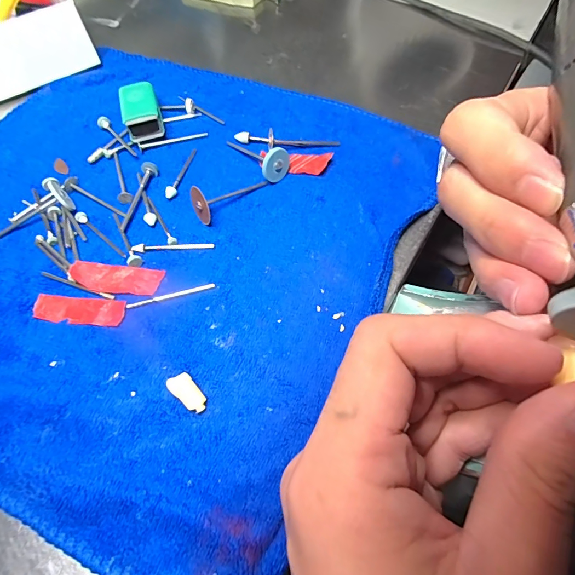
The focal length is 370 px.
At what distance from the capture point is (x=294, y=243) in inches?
7.88

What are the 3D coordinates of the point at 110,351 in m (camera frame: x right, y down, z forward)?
(-0.082, 0.030, 0.171)

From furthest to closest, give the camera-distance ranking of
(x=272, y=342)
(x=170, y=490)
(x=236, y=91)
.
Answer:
(x=236, y=91) → (x=272, y=342) → (x=170, y=490)

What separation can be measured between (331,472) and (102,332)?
13.5 centimetres

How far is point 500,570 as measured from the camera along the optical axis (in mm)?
79

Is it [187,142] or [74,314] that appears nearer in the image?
[74,314]

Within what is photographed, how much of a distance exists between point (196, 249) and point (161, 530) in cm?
12.6

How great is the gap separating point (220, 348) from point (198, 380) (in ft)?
0.058

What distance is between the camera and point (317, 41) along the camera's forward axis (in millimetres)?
294

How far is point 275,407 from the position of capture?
0.526 feet

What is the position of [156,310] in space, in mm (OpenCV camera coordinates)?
(-64, 11, 180)

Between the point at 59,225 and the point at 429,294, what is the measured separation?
0.648ft

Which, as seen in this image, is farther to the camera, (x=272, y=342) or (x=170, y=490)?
(x=272, y=342)

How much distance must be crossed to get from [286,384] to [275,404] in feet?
0.033

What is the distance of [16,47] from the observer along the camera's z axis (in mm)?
251

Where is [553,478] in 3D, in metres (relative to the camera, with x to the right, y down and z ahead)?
(0.061, 0.044, 0.084)

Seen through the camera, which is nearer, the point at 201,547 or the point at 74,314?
the point at 201,547

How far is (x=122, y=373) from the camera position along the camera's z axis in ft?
0.546

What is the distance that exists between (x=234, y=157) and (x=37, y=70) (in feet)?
0.533

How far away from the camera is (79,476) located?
0.473ft

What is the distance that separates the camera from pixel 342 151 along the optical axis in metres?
0.234

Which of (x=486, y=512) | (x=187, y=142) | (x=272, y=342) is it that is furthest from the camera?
(x=187, y=142)

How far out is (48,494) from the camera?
0.140 meters
